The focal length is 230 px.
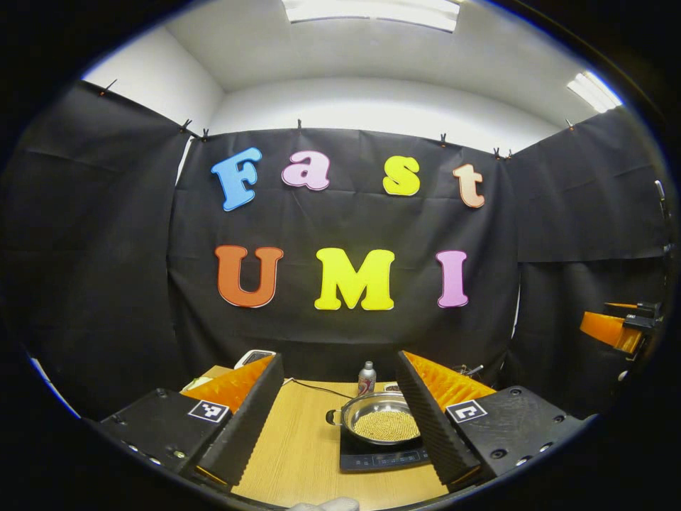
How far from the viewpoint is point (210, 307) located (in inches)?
35.11

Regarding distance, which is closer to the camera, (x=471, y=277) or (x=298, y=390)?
(x=298, y=390)

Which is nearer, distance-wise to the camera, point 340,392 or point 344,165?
point 340,392

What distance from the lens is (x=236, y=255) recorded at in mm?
939

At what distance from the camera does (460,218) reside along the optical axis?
39.75 inches

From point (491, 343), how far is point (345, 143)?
4.631 feet

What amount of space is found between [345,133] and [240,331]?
1210 millimetres

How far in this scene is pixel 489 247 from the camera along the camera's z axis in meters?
1.013

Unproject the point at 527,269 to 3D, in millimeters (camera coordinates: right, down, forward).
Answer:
(994, 77, 907)

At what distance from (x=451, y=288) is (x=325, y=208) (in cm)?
72.3

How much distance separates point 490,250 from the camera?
1009 mm

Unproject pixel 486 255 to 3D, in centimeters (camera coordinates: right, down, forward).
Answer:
(75.9, -0.2, 101.1)

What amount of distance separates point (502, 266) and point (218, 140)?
5.757 ft

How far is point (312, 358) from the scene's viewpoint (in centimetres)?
89.4

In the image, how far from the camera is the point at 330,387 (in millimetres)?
727

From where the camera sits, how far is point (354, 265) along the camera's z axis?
38.17 inches

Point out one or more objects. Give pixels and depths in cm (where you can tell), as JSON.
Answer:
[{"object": "small bottle", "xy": [367, 377], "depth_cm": 66.1}, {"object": "wooden counter", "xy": [305, 454]}, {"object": "black induction cooktop", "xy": [383, 456]}, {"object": "pot", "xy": [383, 420], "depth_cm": 47.5}]
